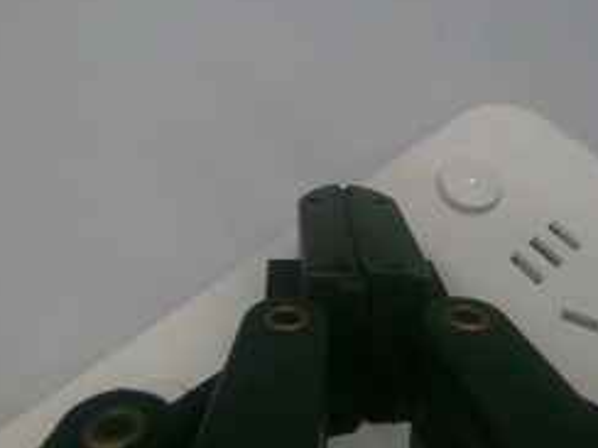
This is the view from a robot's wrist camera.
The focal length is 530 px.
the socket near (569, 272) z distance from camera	11.8cm
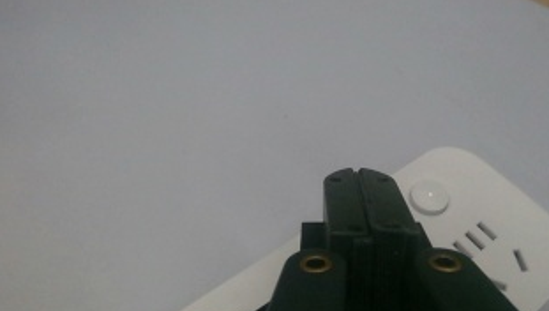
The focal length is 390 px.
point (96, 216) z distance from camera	18.7cm
